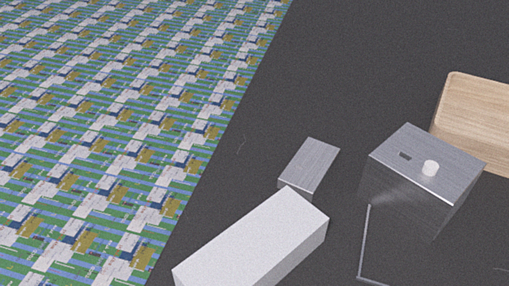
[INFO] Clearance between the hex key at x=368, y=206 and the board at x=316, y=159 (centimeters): 4.1 cm
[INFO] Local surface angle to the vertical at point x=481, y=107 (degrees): 90 deg
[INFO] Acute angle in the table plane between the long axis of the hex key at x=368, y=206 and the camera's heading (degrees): 18 deg
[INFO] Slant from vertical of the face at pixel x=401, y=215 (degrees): 0 deg
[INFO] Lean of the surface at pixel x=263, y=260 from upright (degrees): 90 deg
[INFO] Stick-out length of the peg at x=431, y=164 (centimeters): 0.7 cm
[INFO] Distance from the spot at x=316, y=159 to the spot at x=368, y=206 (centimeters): 6.0 cm
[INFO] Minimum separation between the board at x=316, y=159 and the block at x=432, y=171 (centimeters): 2.9 cm
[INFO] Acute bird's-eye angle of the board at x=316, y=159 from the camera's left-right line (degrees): 60 deg
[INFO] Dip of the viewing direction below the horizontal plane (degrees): 43 deg
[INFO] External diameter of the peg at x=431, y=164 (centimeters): 1.0 cm
